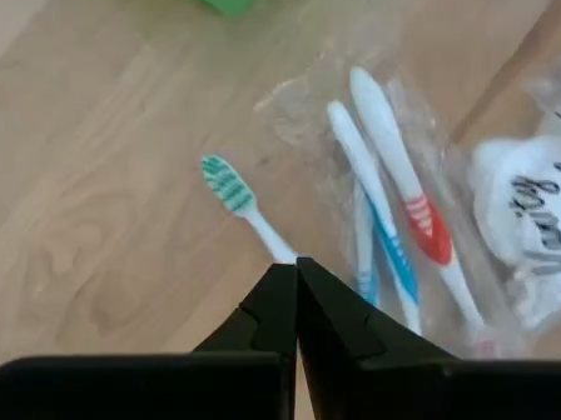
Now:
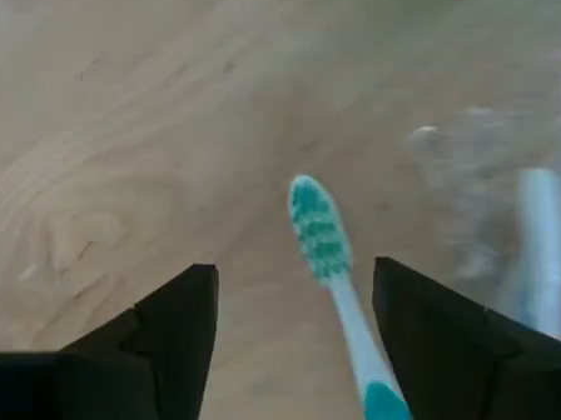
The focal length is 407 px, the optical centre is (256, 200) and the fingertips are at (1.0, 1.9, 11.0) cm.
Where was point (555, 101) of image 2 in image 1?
[325, 63]
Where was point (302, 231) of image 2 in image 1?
[215, 184]
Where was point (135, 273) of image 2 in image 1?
[118, 258]
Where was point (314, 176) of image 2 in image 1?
[213, 153]
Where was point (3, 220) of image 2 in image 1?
[11, 254]
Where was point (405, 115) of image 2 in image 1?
[250, 98]
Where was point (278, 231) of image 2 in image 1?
[203, 195]
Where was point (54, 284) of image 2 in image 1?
[60, 288]
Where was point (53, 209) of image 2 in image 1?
[46, 234]
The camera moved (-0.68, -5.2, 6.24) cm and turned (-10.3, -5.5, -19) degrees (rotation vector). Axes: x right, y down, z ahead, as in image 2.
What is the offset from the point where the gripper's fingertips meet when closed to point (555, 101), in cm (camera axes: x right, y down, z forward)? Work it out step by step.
In image 1: (325, 63)
Lens distortion: small
With the camera's turn undone = (325, 63) rotated by (10.3, 5.5, 19) degrees = (431, 13)
Shift in x = 431 - 555 = -124 px
Pixels from centre = 431 - 256 = 175 px
Depth = (focal length * move right - pixels from centre * move ahead) / shift = (407 * (-0.68) - 175 * 6.24) / (-124) = (-276.76 - 1092) / (-124) = -1368.76 / (-124) = 11.0 cm
Right of the camera = (x - centre x) * depth / focal length = (555 - 256) * 11.0 / 407 = 8.1 cm
Down from the camera = (y - centre y) * depth / focal length = (101 - 200) * 11.0 / 407 = -2.7 cm
Offset = (right, down, depth) - fingertips = (8.1, -2.7, 11.0) - (1.0, 1.9, 11.0) = (7.1, -4.6, 0.0) cm
Is that point where the fingertips would close? no
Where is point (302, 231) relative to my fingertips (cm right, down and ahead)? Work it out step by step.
In image 1: (215, 184)
Lens distortion: small
With the camera's turn undone = (215, 184) rotated by (10.3, 5.5, 19) degrees = (273, 105)
Shift in y = 105 - 231 = -126 px
Pixels from centre = 105 - 200 = -95 px
Depth = (focal length * move down - pixels from centre * move ahead) / shift = (407 * (-5.2) - (-95) * 6.24) / (-126) = (-2116.4 - (-592.8)) / (-126) = -1523.6 / (-126) = 12.1 cm
Right of the camera = (x - centre x) * depth / focal length = (302 - 256) * 12.1 / 407 = 1.4 cm
Down from the camera = (y - centre y) * depth / focal length = (231 - 200) * 12.1 / 407 = 0.9 cm
Offset = (right, down, depth) - fingertips = (1.4, 0.9, 12.1) - (1.0, 1.9, 11.0) = (0.4, -1.0, 1.1) cm
Is that point where the fingertips would close? maybe
